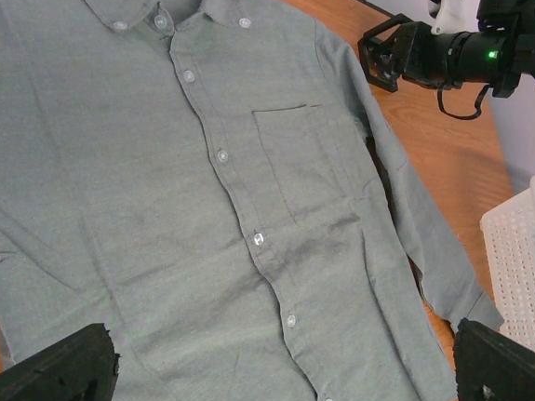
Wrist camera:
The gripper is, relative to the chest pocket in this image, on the left.
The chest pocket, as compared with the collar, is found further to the right in the image.
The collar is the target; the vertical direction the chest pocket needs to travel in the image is up.
